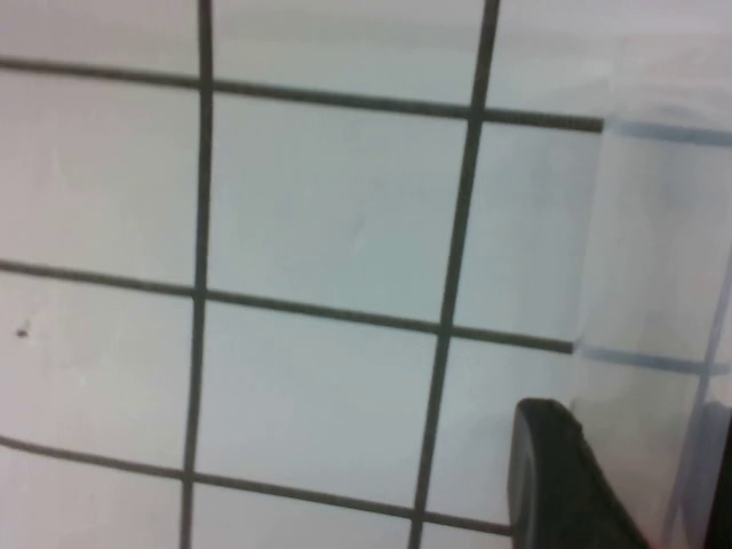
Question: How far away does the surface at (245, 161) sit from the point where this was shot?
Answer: about 14.7 centimeters

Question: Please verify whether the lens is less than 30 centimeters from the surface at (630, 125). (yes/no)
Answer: yes

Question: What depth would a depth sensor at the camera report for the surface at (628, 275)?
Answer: about 14.1 centimeters

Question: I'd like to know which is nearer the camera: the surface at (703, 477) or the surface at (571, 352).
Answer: the surface at (703, 477)

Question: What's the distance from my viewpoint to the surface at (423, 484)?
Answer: about 15.9 centimeters

